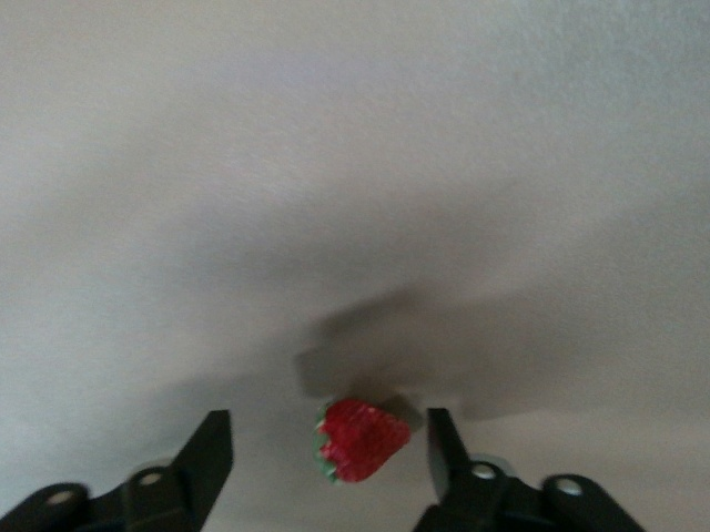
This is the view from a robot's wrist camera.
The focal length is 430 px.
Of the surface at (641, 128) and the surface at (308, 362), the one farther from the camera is the surface at (308, 362).
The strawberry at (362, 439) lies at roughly one hundred sixty-one millimetres from the camera.
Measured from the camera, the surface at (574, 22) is one hundred twenty-four millimetres away.
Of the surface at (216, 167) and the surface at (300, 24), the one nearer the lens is the surface at (300, 24).
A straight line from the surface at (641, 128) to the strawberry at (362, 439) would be one hundred forty millimetres long.
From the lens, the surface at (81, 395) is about two hundred thirteen millimetres away.
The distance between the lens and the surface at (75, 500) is one hundred millimetres.
